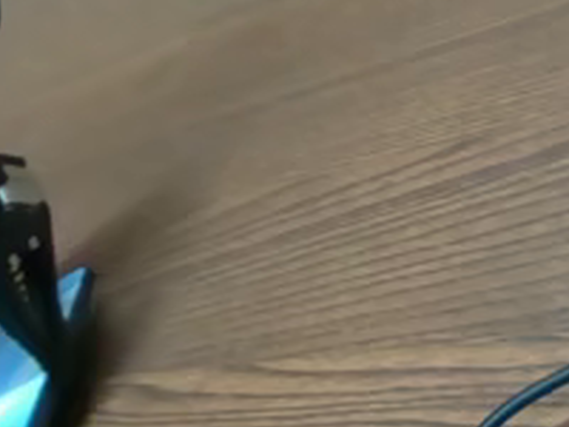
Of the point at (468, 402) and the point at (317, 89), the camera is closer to the point at (468, 402).
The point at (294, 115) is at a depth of 22 in.
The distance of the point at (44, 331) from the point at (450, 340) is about 8 in.
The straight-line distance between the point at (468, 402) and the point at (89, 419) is 8 in.
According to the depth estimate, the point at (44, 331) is 17 in from the camera.
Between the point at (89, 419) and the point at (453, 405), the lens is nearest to the point at (453, 405).
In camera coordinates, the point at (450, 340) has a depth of 14 in.
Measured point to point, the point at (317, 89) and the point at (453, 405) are 11 in apart.
